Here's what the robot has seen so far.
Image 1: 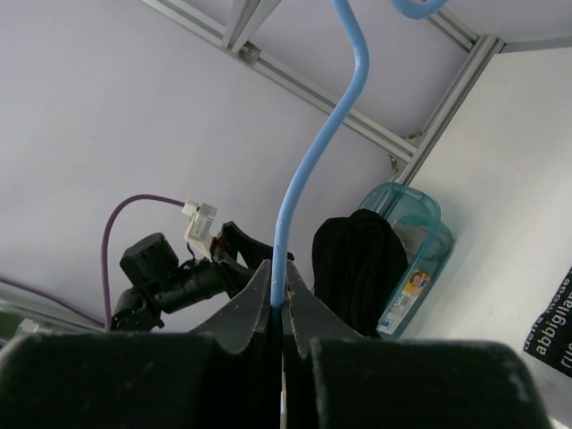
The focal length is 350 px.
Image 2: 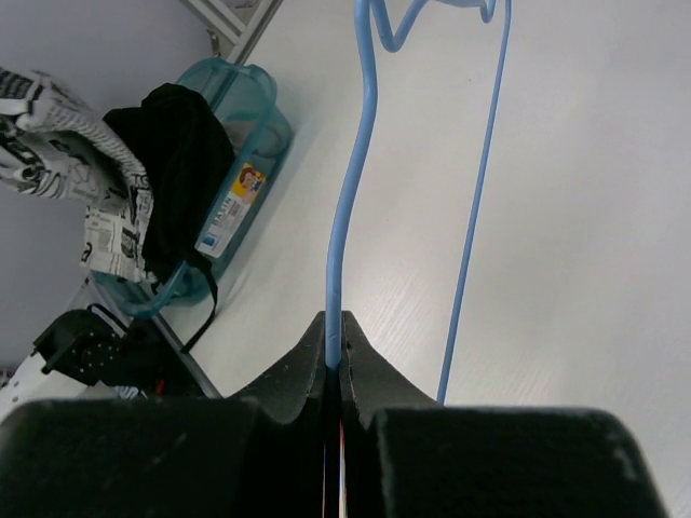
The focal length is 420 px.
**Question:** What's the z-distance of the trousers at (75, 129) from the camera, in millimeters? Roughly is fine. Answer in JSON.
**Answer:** {"answer_mm": 443}

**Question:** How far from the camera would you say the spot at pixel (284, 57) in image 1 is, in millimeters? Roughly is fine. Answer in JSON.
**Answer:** {"answer_mm": 721}

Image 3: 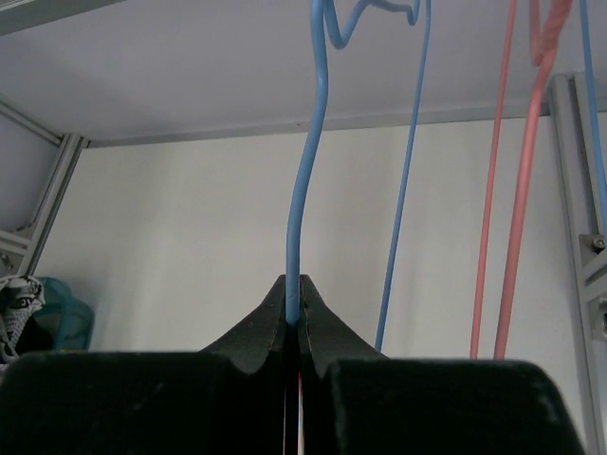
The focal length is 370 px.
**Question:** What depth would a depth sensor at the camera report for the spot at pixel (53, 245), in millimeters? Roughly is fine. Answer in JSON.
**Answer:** {"answer_mm": 805}

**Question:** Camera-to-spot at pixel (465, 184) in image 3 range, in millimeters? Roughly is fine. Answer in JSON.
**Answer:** {"answer_mm": 538}

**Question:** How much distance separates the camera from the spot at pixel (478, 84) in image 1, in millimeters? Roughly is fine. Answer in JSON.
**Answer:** {"answer_mm": 738}

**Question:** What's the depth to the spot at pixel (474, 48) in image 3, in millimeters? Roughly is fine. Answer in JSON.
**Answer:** {"answer_mm": 484}

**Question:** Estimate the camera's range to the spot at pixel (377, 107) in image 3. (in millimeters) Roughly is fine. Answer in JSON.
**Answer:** {"answer_mm": 624}

